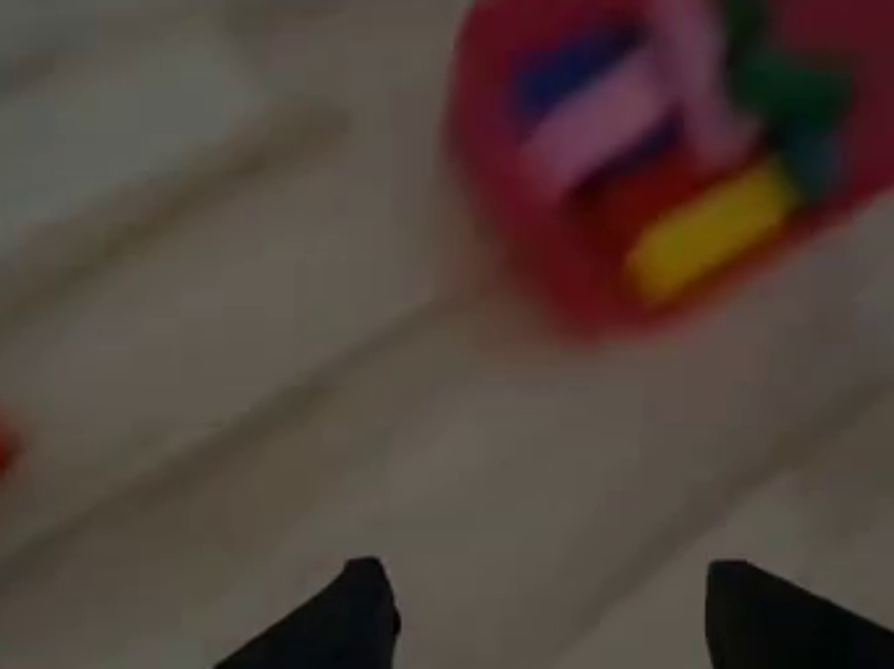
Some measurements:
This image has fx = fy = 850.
Input: If the yellow block @ (727, 219) gets towed away from the middle of the image, which side goes last, right or left?
Output: left
Input: If the camera turned toward the yellow block @ (727, 219) and badly overshot, from which edge of the view would the yellow block @ (727, 219) leave, right or left?
Output: left
